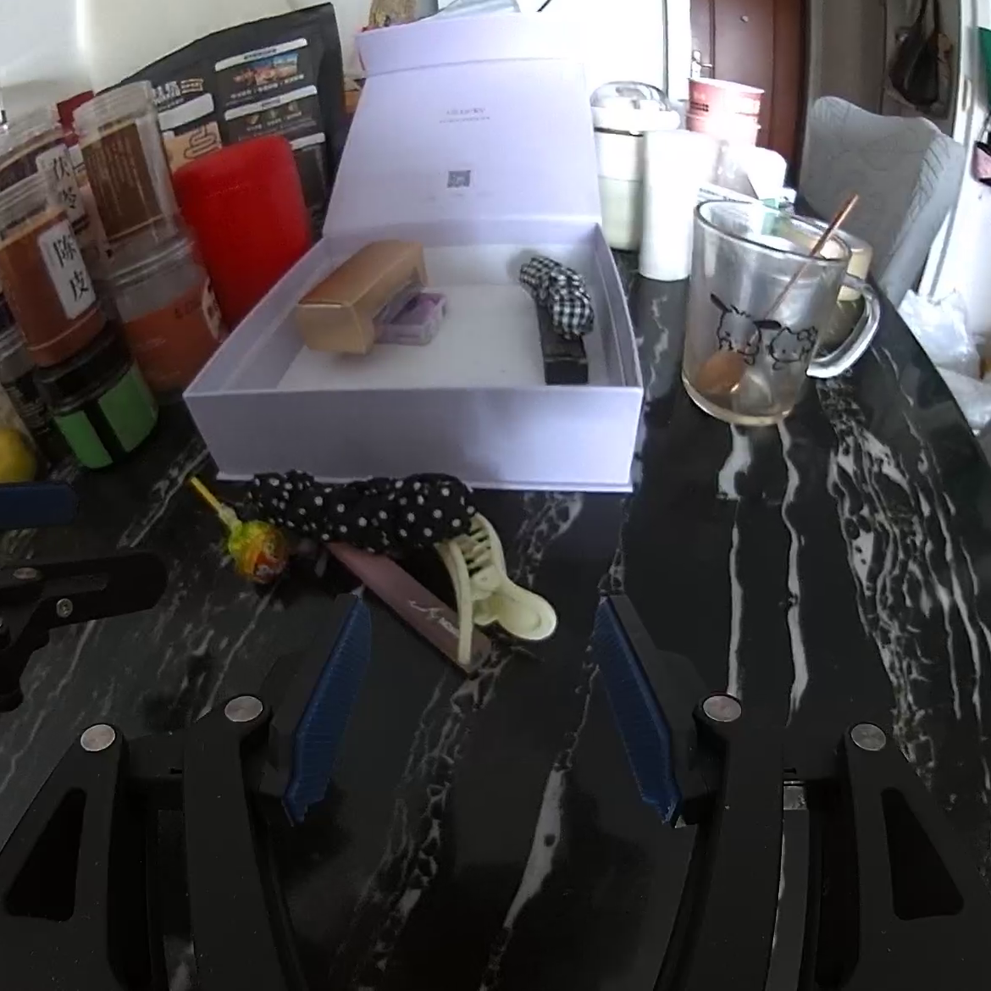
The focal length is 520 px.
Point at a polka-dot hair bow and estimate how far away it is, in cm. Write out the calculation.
Pixel: (368, 513)
Opposite edges: (363, 549), (365, 480)
Size in the image = √((365 − 363)² + (549 − 480)²) = 69 px
Actual size ≈ 2.7 cm
Depth = focal length × actual size / size in the image = 520 × 2.7 / 69 = 20.3 cm
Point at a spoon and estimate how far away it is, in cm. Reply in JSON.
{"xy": [722, 374], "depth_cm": 25.2}
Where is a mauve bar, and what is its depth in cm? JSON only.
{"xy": [418, 606], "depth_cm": 19.0}
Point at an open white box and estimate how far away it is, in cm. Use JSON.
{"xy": [410, 433], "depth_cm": 23.2}
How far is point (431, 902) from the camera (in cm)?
12.2
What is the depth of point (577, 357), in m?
0.286
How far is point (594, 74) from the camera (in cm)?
79.1
